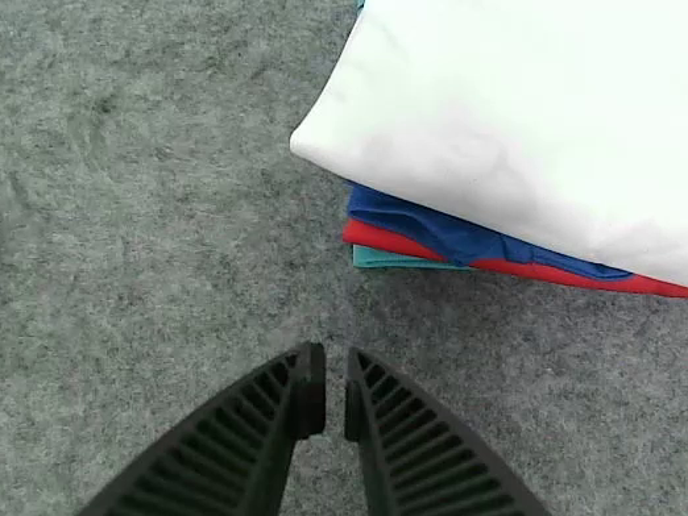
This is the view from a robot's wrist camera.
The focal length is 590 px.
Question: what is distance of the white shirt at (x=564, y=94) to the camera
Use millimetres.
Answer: 184 millimetres

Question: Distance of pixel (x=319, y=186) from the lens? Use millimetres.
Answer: 251 millimetres

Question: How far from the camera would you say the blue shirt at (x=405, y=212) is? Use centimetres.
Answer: 20.3 centimetres

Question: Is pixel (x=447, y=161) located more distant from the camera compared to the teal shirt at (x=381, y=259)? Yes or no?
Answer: no

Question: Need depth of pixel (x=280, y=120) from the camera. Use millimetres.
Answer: 262 millimetres

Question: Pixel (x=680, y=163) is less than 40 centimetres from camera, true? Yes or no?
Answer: yes

